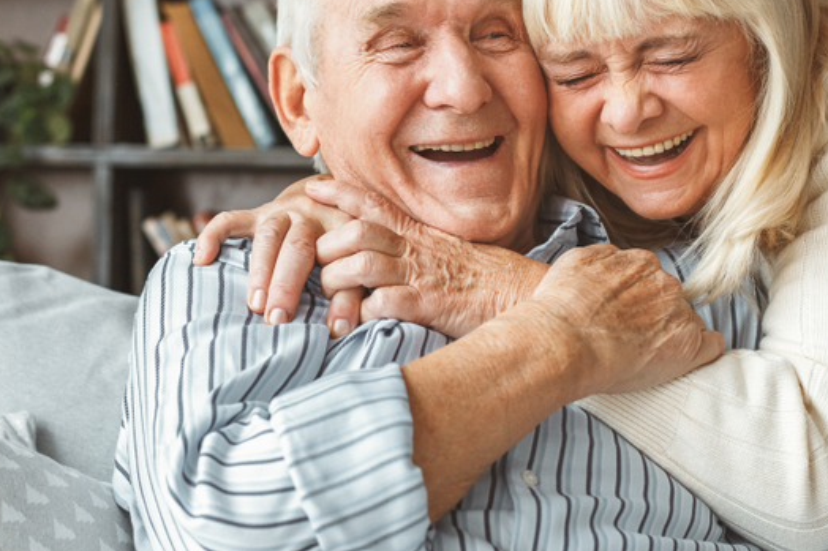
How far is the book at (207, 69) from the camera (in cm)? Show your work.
Opposite edges: (169, 1), (240, 148)
Physical size: about 40.4 cm
Apparent size = sqrt((240 - 169)^2 + (148 - 1)^2) = 163 px
Focal length: about 1120 px
Distance from the camera = focal length * physical size / apparent size = 1120 * 40.4 / 163 = 277.6 cm
